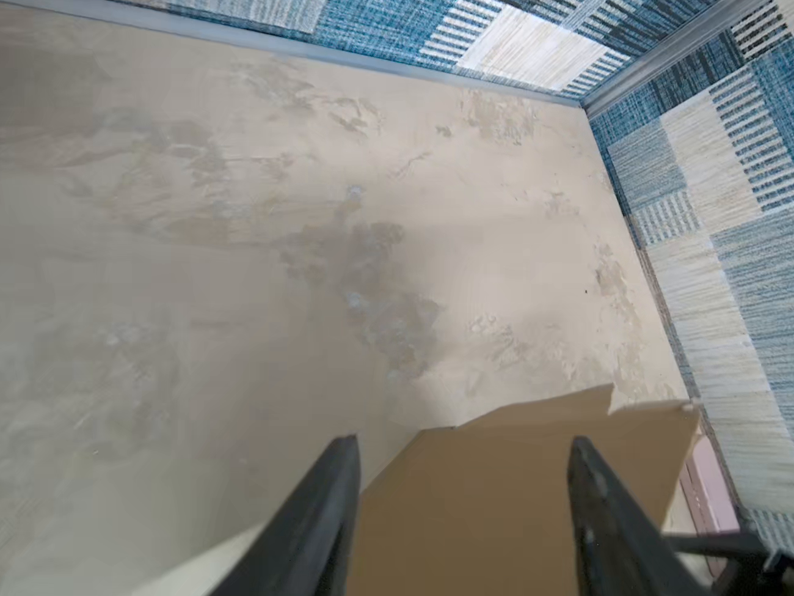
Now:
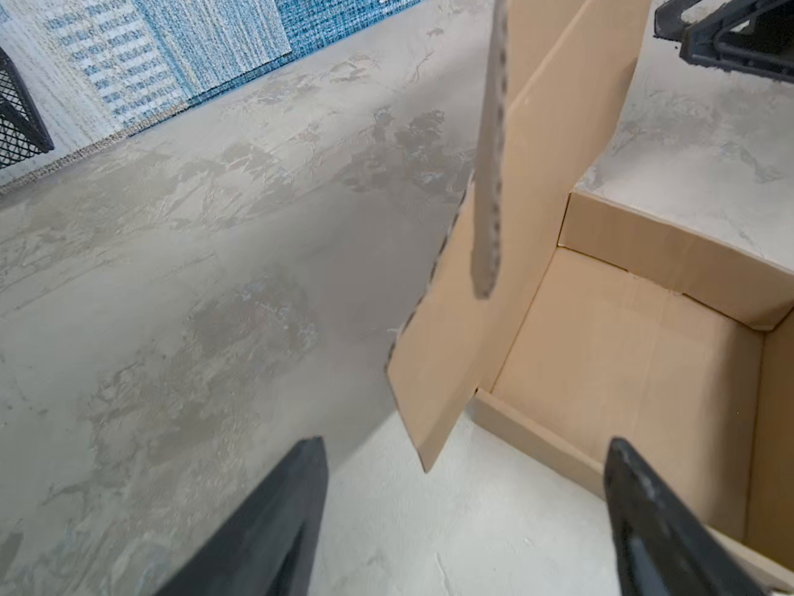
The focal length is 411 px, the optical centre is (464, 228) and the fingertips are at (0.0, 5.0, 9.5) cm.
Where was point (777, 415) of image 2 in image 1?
out of view
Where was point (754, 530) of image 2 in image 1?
out of view
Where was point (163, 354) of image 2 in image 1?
out of view
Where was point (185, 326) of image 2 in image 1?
[18, 342]
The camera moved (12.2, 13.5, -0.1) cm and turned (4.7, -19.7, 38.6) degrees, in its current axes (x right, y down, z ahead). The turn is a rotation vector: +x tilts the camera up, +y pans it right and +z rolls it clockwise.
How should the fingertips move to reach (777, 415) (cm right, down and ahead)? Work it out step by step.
Same point in image 1: out of view, so can't triangulate
Depth: about 22.8 cm
Right of the camera: about 17.5 cm
Down from the camera: about 9.8 cm
Offset = (right, down, depth) - fingertips = (17.5, 9.8, 22.8) - (0.0, 5.0, 9.5) = (17.5, 4.8, 13.3) cm
Between the fingers? no
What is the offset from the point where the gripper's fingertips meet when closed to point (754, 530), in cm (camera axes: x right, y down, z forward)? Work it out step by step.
Same point in image 1: out of view, so can't triangulate
Depth: about 20.9 cm
Right of the camera: about 14.9 cm
Down from the camera: about 14.5 cm
Offset = (right, down, depth) - fingertips = (14.9, 14.5, 20.9) - (0.0, 5.0, 9.5) = (14.9, 9.5, 11.4) cm
Between the fingers? no
